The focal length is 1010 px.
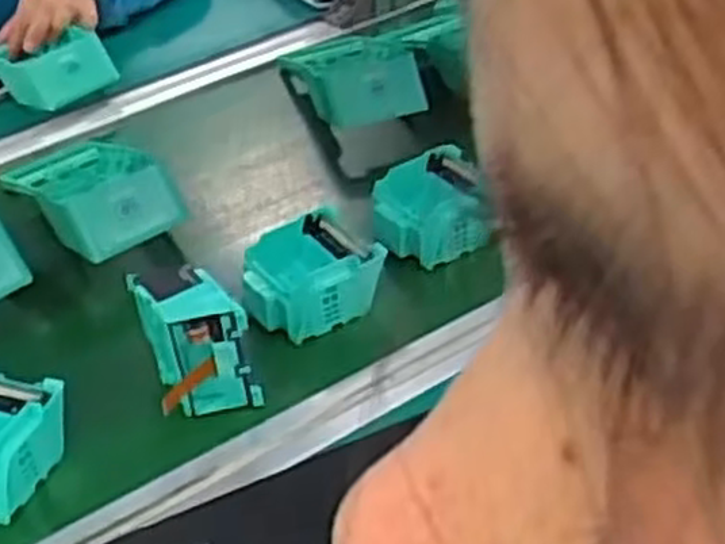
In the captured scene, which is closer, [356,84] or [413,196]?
[413,196]

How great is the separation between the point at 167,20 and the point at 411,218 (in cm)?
48.7

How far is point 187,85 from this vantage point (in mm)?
920

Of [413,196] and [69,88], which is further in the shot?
[69,88]

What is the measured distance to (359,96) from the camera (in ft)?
2.581

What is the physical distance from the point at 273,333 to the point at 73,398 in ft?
0.426

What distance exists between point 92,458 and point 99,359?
86mm

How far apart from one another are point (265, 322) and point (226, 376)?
0.065 metres

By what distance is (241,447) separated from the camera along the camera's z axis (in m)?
0.556

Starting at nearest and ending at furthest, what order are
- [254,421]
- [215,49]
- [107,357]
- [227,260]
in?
[254,421] → [107,357] → [227,260] → [215,49]

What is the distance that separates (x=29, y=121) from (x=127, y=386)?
1.150 feet

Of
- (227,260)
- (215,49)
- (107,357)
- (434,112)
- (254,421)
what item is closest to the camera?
(254,421)

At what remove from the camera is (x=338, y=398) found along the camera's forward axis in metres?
0.578

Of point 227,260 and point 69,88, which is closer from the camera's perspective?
point 227,260

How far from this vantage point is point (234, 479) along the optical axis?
532 millimetres

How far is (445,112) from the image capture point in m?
0.801

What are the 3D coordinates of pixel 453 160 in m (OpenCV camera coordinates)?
(0.064, -0.078, 0.711)

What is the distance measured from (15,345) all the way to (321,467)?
9.44 inches

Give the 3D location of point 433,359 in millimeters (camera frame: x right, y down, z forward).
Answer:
(42, 51, 596)

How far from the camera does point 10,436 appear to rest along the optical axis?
53.8cm

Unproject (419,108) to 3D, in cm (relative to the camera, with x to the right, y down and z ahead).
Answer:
(4.5, -12.9, 80.5)

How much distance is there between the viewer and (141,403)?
0.618 metres

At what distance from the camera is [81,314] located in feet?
2.215
